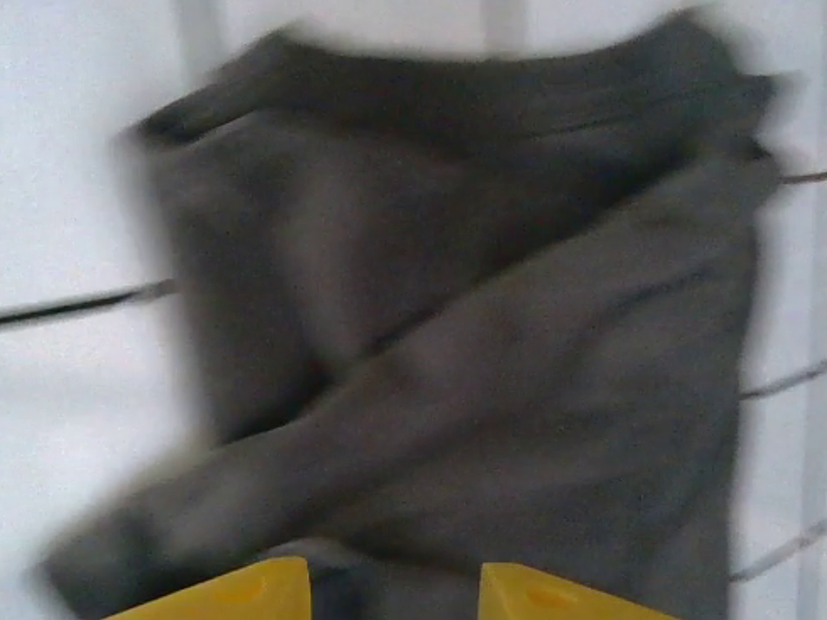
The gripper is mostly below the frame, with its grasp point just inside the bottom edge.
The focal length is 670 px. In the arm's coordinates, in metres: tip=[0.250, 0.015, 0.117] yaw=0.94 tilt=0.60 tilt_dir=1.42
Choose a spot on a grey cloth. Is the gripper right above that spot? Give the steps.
Grey cloth: pixel (468, 277)
Spot straight below the gripper: (190, 409)
Offset right in the image ≈ 0.087 m
Offset up in the image ≈ 0.034 m
Image right, in the arm's axes = (cos(yaw), sin(yaw)) = (cos(0.94), sin(0.94)) = (0.590, 0.808)
Image up, in the arm's axes = (-sin(yaw), cos(yaw)) = (-0.808, 0.590)
Move = offset right × image right + offset up × image up = 0.087 × (0.590, 0.808) + 0.034 × (-0.808, 0.590) = (0.024, 0.090) m
Target = tip + move = (0.250, 0.015) + (0.024, 0.090) = (0.274, 0.105) m
Distance to move = √(0.024² + 0.090²) = 0.093 m
Lined up (within 0.02 m)? 0.093 ≥ 0.02, so no
